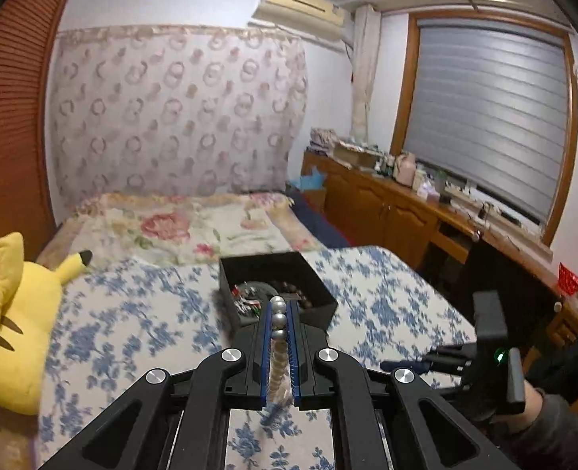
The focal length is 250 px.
> What distance separates pixel (x=365, y=101) from the camera?
(1) 198 cm (2) 283 cm
(1)
> Not the pixel distance, the real one: how far is pixel (x=192, y=209) from pixel (x=392, y=151)?
(1) 99 cm (2) 168 cm
(2)
> pixel (x=326, y=172) vs pixel (x=177, y=356), which is further away
(1) pixel (x=326, y=172) (2) pixel (x=177, y=356)
(1)
> Could you estimate how far pixel (x=264, y=443) is from the camera?
(1) 17 cm (2) 10 cm (3) 6 cm
(1)
> How far back from the lens is pixel (x=192, y=209)?
(1) 194 cm (2) 126 cm (3) 82 cm
(2)
> From the viewpoint of this shot, is pixel (x=392, y=151) under 450 cm away?
(1) Yes (2) No
(1)
